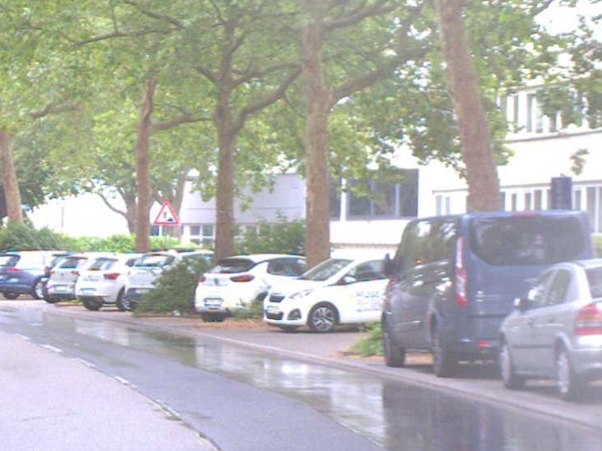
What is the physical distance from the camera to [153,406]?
92.5ft

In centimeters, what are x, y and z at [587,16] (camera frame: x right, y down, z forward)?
(543, -393, 5354)

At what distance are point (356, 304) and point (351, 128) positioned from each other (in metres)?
17.4

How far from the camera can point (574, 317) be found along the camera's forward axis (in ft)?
95.7

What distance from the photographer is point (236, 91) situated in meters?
70.1

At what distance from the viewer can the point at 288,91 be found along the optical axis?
69.0 meters

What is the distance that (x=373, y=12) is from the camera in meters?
62.9

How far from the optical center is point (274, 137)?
79883 mm

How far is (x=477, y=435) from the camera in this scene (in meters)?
33.6

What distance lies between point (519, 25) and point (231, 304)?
9577 millimetres

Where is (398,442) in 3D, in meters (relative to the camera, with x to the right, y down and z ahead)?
(0.80, 1.76, 22.93)

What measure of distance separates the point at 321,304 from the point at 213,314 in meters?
9.52

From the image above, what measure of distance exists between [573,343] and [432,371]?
6.81m

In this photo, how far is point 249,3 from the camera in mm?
59615

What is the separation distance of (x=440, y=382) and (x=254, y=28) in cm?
3248

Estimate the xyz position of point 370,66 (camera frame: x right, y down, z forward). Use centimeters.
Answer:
(169, -382, 6825)

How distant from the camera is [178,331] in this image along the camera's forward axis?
62577 millimetres
